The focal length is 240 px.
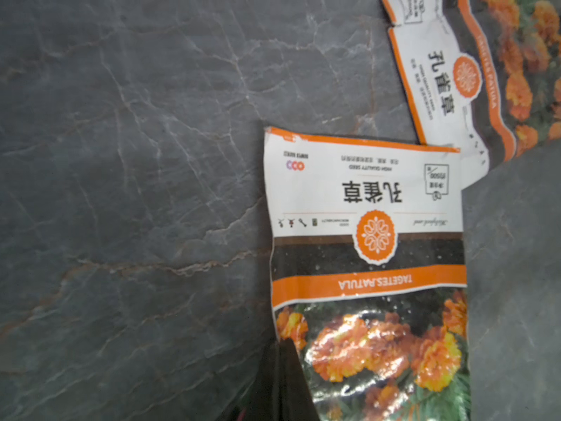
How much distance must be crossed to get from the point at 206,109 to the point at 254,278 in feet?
0.223

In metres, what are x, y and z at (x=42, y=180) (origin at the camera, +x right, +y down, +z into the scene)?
(-0.079, -0.009, 0.077)

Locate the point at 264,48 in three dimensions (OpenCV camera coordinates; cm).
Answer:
(-0.7, -6.7, 10.5)

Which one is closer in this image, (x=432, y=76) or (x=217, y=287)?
(x=217, y=287)

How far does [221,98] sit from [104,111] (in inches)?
1.66

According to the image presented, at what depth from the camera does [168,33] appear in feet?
0.304

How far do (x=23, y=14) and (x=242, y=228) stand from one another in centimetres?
10.0

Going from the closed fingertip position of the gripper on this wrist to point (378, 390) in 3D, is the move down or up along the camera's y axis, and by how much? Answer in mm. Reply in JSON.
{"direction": "down", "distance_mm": 27}

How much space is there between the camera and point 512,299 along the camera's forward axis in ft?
0.500

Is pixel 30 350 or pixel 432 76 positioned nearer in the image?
pixel 30 350

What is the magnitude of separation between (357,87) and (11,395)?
173 millimetres

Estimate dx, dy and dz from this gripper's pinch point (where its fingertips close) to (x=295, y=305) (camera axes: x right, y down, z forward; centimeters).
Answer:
(0.7, -1.4, 0.5)

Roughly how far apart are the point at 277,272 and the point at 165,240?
4.5 centimetres

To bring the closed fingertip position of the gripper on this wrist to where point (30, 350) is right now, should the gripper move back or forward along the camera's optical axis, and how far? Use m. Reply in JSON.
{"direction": "back", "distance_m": 0.022}

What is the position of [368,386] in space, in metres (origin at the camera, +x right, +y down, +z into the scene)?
(0.041, 0.076, 0.108)

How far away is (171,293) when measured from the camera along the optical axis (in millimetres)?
88

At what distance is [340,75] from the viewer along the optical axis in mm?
118

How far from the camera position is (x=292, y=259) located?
100 mm

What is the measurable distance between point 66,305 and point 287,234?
3.17 inches

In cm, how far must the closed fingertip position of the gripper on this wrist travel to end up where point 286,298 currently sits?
1.7

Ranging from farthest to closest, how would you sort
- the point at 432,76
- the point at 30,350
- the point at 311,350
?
the point at 432,76, the point at 311,350, the point at 30,350

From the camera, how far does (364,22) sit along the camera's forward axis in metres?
0.124

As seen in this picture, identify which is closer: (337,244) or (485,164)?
(337,244)

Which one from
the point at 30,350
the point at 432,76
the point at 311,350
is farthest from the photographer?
the point at 432,76

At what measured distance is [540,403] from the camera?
0.515 feet

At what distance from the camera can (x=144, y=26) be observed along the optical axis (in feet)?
0.295

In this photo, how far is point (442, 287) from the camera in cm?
12.4
